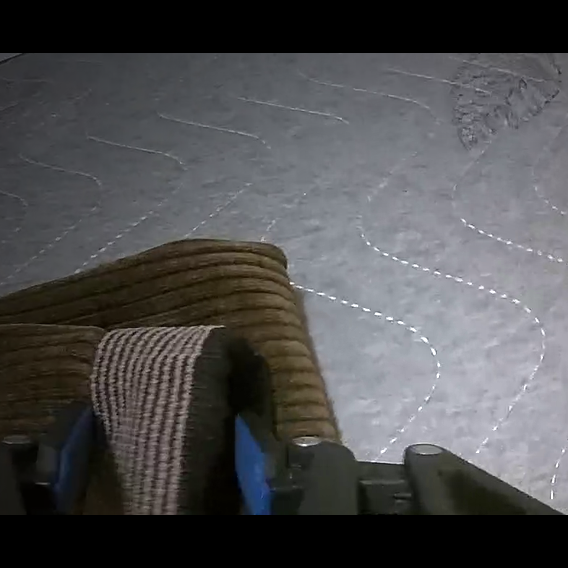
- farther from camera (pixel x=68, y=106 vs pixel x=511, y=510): pixel x=68, y=106
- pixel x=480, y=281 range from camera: 186 millimetres
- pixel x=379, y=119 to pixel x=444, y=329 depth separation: 72 millimetres
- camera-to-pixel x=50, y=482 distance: 83 millimetres
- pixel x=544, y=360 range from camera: 163 millimetres
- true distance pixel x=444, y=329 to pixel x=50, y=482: 134 millimetres
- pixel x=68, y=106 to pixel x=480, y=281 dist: 253 millimetres
